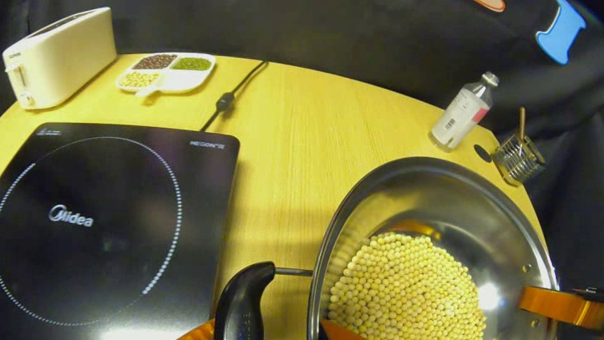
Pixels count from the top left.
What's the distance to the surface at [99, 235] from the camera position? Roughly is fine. Depth: 0.15 metres.
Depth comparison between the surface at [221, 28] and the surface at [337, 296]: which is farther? I'd go with the surface at [221, 28].
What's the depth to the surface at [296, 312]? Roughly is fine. 0.19 metres.
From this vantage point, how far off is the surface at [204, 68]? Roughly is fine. The surface at [204, 68] sits about 0.42 metres away.
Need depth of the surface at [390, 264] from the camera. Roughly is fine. It's about 0.20 metres away.
